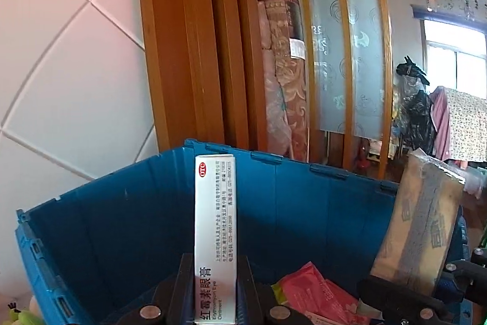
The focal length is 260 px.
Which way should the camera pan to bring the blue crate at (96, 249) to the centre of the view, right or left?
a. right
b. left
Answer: b
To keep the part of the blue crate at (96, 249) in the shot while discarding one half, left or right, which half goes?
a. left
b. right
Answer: b
